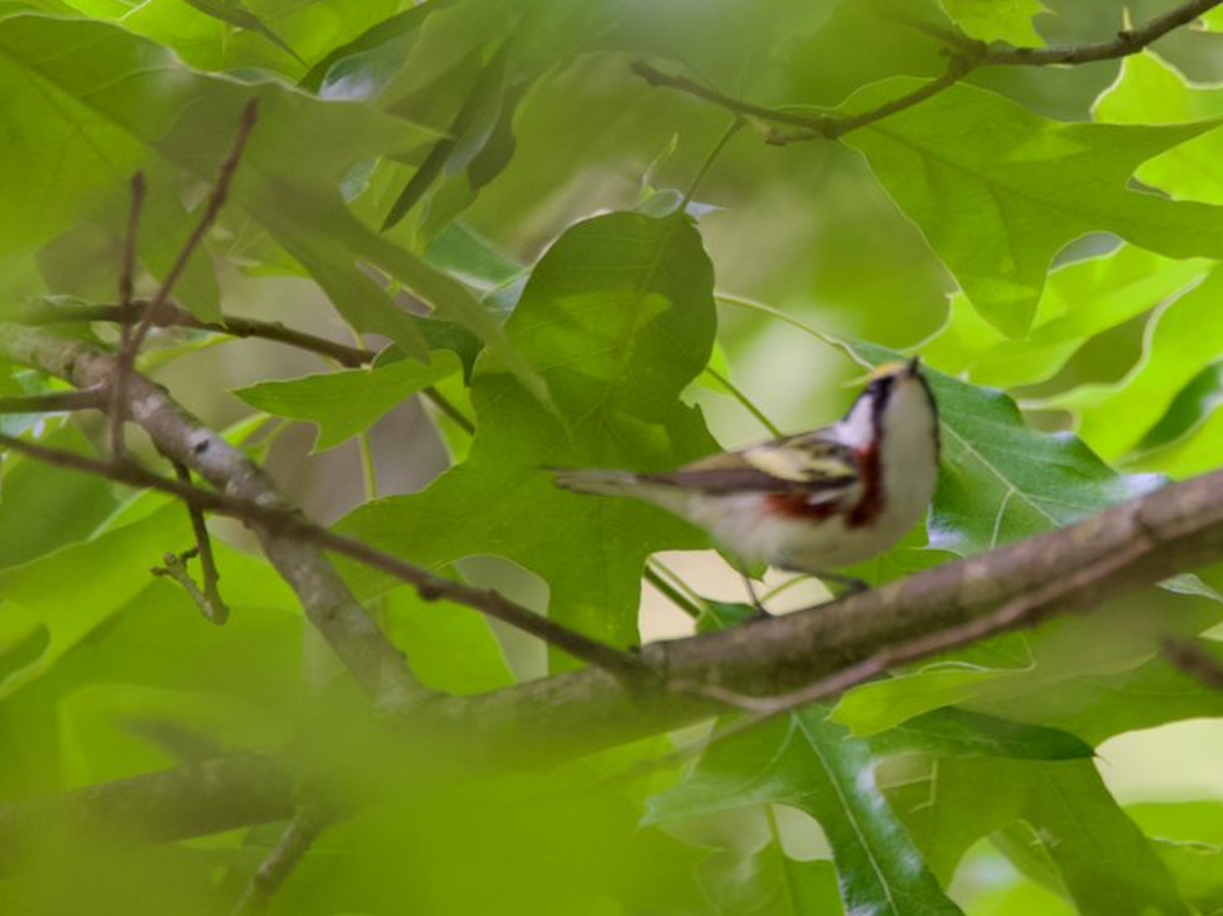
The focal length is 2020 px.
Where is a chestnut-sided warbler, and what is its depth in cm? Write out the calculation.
Location: (807, 482)
Edge pixels: (560, 486), (935, 458)
Apparent span = √((935 − 560)² + (486 − 458)²) = 376 px
Actual span ≈ 11.5 cm
Depth = focal length × actual span ÷ apparent span = 2020 × 11.5 ÷ 376 = 61.8 cm
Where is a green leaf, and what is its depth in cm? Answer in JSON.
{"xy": [1029, 192], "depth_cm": 63.8}
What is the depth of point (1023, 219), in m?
0.64
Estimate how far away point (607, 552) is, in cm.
64.1
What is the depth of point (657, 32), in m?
0.55
